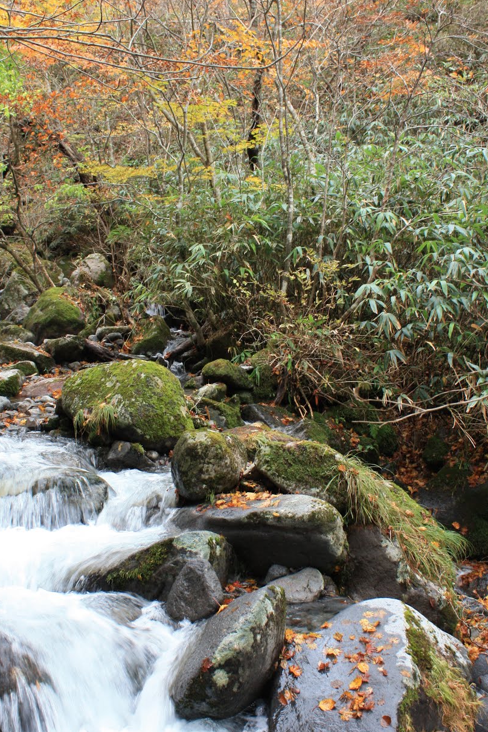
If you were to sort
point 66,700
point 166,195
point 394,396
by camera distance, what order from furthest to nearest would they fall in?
point 166,195 → point 394,396 → point 66,700

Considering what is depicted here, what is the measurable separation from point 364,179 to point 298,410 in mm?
3198

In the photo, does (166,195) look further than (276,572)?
Yes

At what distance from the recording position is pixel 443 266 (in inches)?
253

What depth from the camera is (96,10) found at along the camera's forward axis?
11.7m

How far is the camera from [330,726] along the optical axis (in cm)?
337

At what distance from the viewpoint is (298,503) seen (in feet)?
15.5

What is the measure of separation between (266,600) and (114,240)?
9.74 metres

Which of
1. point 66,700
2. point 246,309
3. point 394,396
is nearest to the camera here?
point 66,700

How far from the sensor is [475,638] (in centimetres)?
463

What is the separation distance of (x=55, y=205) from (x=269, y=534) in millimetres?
10009

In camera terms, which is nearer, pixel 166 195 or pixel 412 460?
pixel 412 460

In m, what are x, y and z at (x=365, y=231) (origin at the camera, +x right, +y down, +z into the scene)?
(1.52, -1.69, 7.57)

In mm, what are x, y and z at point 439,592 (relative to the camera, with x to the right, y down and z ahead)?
(1549, 1799, 4714)

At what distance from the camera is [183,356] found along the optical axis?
9.55 metres

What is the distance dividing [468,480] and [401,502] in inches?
53.8

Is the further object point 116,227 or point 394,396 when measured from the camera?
point 116,227

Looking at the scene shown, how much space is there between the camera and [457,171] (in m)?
7.28

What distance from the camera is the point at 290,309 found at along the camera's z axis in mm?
7615

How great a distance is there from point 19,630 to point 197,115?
7.89 m

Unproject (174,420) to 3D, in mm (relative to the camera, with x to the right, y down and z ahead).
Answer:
(-782, 619, 6613)

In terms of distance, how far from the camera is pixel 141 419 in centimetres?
647

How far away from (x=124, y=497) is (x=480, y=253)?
4431 millimetres
